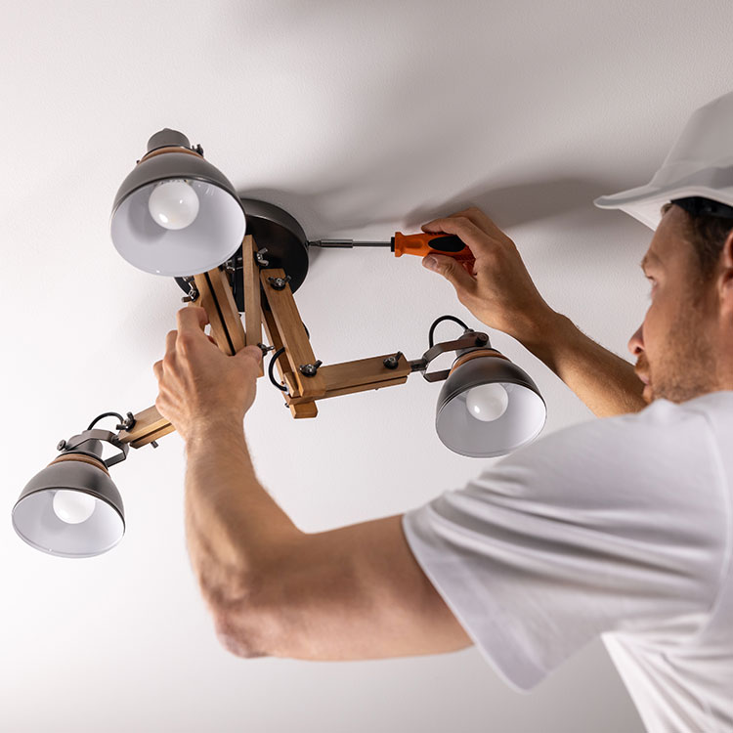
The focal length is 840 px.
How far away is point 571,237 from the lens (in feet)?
4.76

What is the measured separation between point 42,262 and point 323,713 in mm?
1817

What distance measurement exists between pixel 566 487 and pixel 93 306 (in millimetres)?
1012

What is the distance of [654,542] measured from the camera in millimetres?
749

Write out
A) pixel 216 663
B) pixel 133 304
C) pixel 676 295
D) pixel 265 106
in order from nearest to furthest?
pixel 676 295 < pixel 265 106 < pixel 133 304 < pixel 216 663

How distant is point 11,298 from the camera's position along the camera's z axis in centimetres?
147

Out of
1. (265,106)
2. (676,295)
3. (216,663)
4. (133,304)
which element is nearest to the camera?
(676,295)

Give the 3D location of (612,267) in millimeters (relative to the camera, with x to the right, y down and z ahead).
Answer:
(444, -179, 1518)

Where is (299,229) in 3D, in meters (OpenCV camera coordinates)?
(-0.11, -0.23, 1.40)

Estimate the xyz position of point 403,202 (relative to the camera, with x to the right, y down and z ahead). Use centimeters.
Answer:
(6, -27, 139)

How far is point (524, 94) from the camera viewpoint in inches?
48.7

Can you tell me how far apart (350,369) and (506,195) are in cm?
39

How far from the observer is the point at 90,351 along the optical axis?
1.58m

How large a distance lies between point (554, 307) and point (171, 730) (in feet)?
6.21

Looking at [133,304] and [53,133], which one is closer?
[53,133]

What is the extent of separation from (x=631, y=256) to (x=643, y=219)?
0.26m

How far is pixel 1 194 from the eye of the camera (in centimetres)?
131

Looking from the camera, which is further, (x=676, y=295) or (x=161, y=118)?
(x=161, y=118)

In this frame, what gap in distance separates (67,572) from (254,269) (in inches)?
45.0

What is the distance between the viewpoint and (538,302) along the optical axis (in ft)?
4.60

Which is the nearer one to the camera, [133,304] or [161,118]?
[161,118]

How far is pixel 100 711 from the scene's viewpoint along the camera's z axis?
8.34ft

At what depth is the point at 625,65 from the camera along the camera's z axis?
1.21 m
